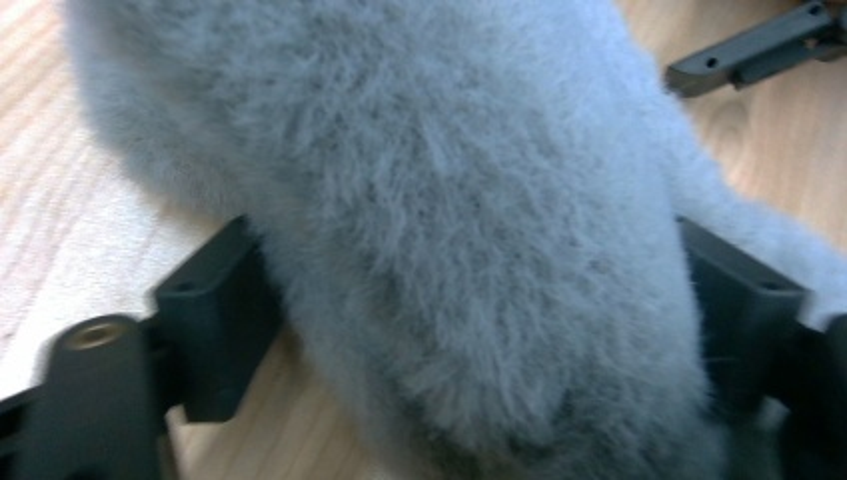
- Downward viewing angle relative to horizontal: 67°
